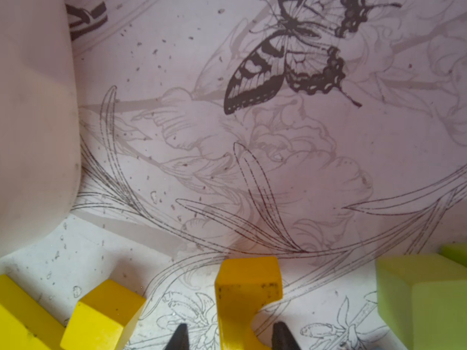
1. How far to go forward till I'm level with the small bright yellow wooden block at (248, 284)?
I'd say 0.017 m.
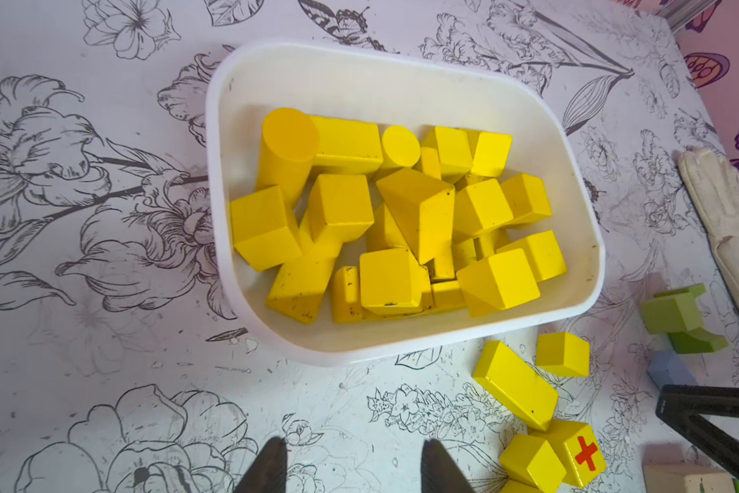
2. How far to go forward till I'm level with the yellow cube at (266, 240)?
I'd say 0.098 m.
